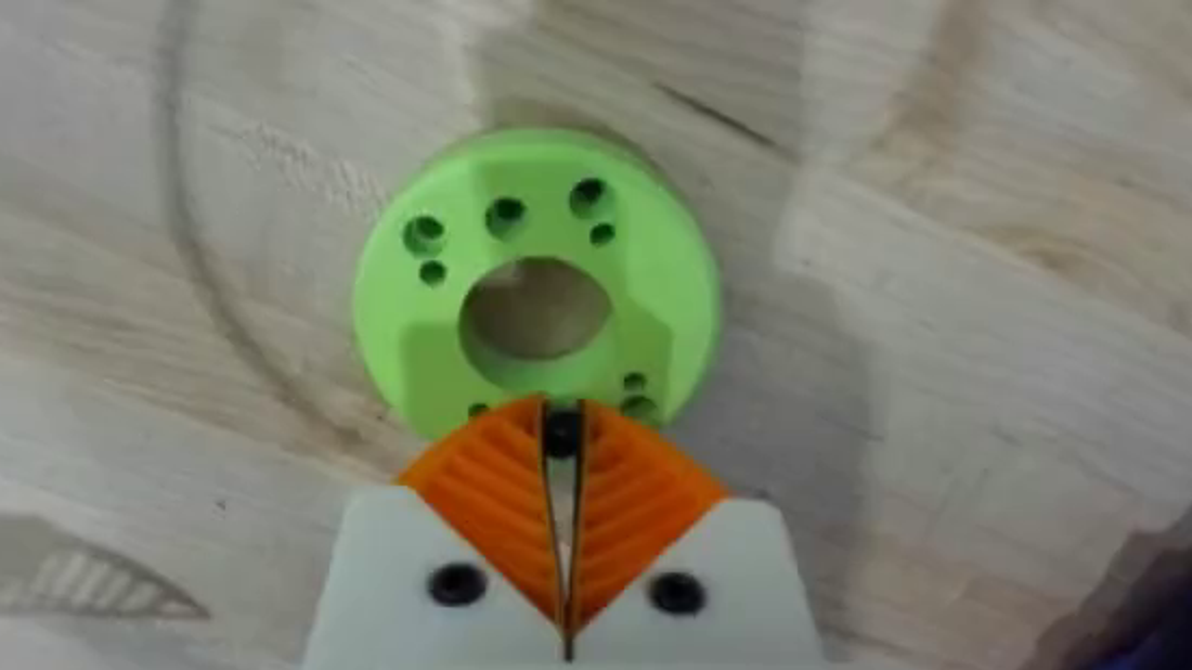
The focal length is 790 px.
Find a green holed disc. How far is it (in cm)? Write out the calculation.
Pixel: (529, 194)
Edge pixels: (354, 291), (715, 267)
Size in pixels = √((715 − 354)² + (291 − 267)²) = 362 px
Actual size ≈ 8.4 cm
Distance from the camera = focal length × actual size ÷ size in pixels = 790 × 8.4 ÷ 362 = 18.3 cm
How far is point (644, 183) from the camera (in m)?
0.173
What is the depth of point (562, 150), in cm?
17.0
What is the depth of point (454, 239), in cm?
17.9
